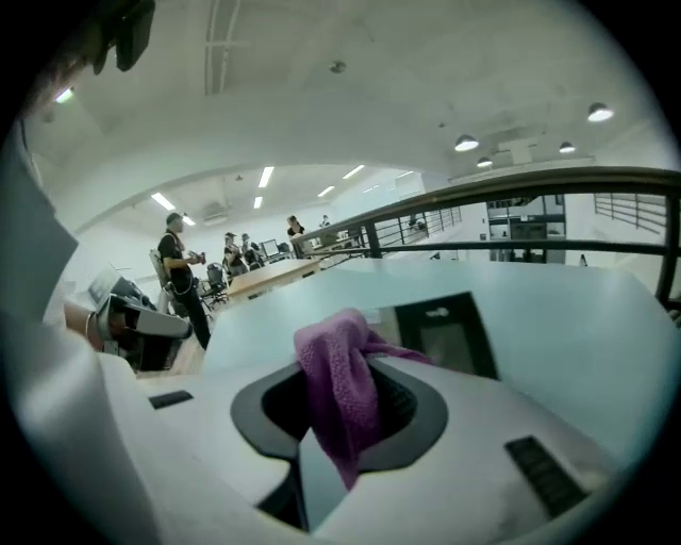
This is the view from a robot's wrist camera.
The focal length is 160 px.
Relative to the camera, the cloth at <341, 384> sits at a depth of 71 millimeters.
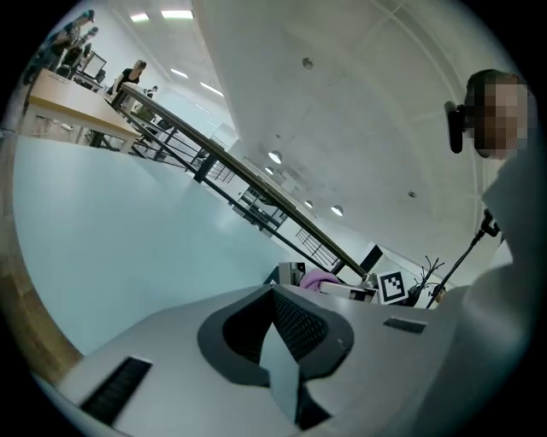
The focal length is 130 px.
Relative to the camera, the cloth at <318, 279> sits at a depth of 267 millimeters.
